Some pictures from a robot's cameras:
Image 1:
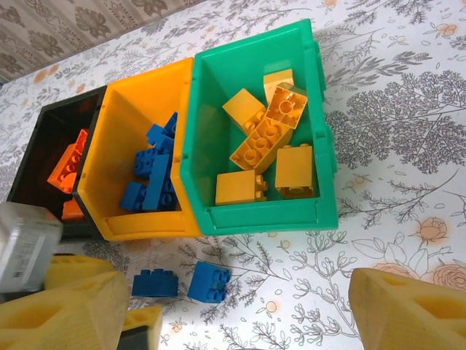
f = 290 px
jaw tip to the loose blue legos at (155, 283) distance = 201 mm.
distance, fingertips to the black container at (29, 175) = 365 mm.
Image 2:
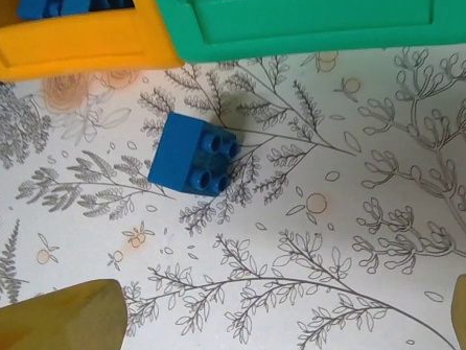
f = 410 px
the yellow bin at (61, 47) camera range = 197 mm.
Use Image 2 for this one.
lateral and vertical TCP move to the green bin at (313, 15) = 10 mm right, 49 mm up.
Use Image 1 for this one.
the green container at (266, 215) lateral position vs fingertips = 26 mm right.
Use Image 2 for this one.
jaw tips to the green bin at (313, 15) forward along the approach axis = 90 mm.
